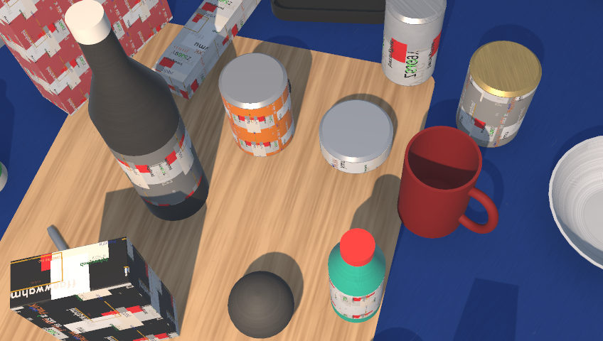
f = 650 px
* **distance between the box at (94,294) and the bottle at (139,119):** 6 inches
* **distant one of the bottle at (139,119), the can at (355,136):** the can
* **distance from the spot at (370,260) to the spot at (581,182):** 12 inches
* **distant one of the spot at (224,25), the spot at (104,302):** the spot at (224,25)
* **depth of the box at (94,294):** 21 inches
